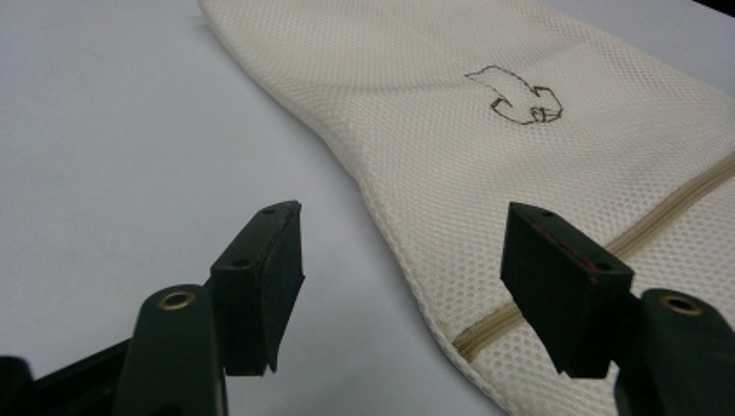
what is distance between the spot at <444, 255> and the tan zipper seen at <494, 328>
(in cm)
About 3.9 cm
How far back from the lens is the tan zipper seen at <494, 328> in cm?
About 15.1 cm
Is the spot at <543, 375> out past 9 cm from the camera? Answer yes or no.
Yes
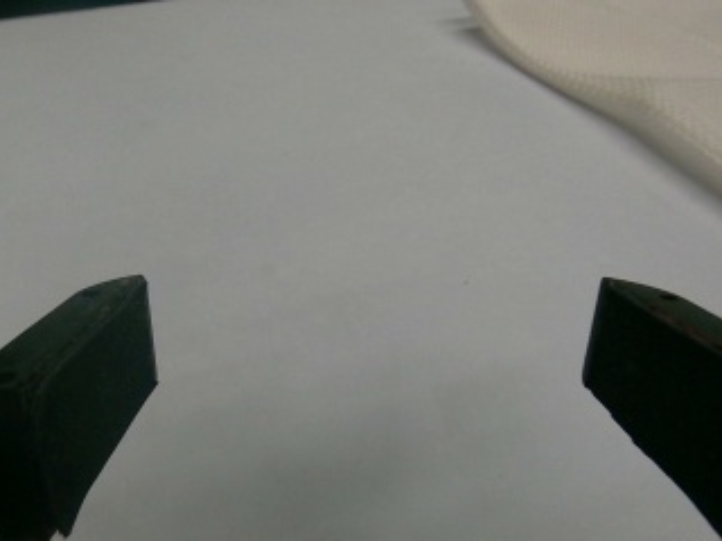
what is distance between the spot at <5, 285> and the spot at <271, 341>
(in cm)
About 10.6 cm
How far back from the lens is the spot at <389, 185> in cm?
About 24.1 cm
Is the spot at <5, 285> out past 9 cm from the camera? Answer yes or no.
Yes
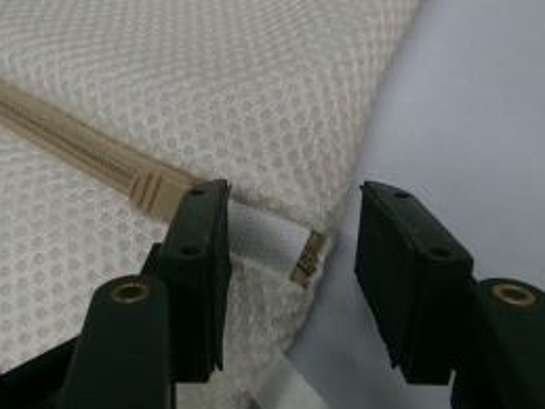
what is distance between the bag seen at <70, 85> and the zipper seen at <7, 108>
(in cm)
About 2.7 cm
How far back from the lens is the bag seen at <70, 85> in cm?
About 13.3 cm
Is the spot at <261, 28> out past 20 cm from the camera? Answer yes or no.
No
